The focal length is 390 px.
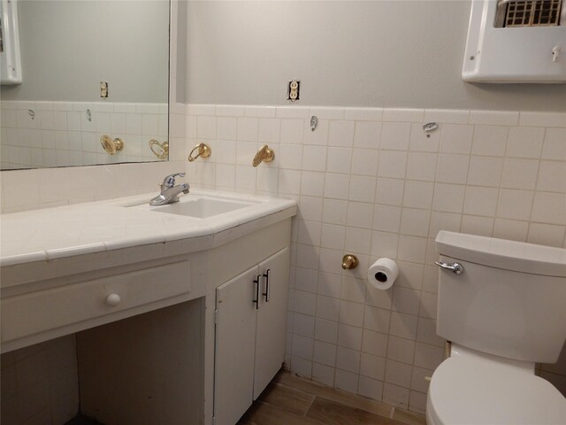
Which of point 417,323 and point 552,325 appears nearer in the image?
point 552,325

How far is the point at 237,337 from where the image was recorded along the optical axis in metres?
1.37

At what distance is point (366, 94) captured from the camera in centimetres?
155

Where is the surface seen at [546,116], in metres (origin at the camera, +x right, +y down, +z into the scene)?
(0.89, -0.32, 1.32)

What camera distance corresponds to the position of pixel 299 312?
1.80 metres

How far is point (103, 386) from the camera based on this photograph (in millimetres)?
1435

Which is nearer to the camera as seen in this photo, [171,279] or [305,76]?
[171,279]

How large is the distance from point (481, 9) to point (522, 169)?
567mm

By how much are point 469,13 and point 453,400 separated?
126cm

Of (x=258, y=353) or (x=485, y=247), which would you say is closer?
(x=485, y=247)

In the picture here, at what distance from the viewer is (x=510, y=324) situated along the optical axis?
1.26 meters

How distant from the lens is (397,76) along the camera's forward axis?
1.50 meters

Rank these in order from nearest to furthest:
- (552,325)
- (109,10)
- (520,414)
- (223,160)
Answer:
(520,414), (552,325), (109,10), (223,160)

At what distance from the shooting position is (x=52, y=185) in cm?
134

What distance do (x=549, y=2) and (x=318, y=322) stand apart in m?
1.46

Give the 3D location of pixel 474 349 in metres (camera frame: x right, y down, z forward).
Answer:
(0.65, 0.47, 1.33)

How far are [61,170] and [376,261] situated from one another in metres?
1.22

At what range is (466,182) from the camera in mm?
1445

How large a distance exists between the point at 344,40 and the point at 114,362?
149 cm

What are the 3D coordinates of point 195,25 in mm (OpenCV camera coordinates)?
(-409, -868, 1812)

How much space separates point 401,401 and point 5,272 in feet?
5.06

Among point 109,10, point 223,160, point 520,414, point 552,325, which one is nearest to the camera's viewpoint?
point 520,414

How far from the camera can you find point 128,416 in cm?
140
